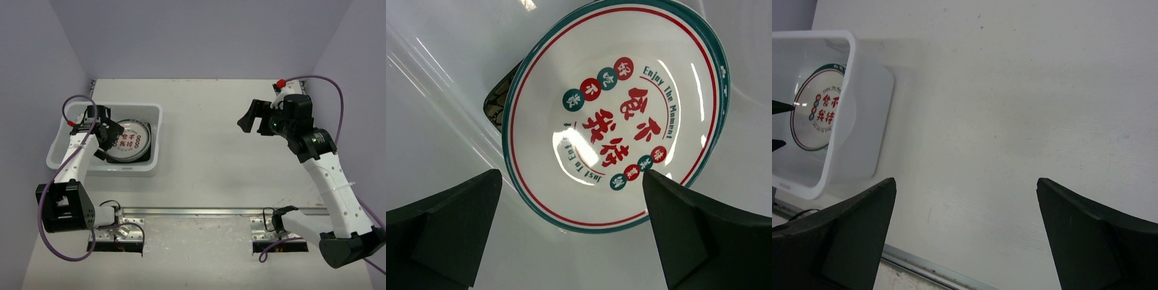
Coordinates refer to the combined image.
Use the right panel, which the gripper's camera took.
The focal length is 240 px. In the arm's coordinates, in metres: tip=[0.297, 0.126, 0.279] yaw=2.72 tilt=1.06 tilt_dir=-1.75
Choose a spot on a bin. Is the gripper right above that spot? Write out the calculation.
Bin: pixel (861, 109)
Going straight down, the gripper lands at: (1033, 185)
Gap right in the image: about -0.301 m
Gap up in the image: about 0.148 m
Image right, in the arm's axes = (cos(yaw), sin(yaw)) = (cos(2.72), sin(2.72)) = (-0.912, 0.409)
Image up, in the arm's axes = (-sin(yaw), cos(yaw)) = (-0.409, -0.912)
Move = gap right * image right + gap up * image up = -0.301 * (-0.912, 0.409) + 0.148 * (-0.409, -0.912) = (0.214, -0.258) m
New position = tip + move = (0.297, 0.126) + (0.214, -0.258) = (0.511, -0.132) m
Distance to move = sqrt(0.214^2 + (-0.258)^2) = 0.335 m
Lined up (within 0.02 m)? 0.335 >= 0.02, so no
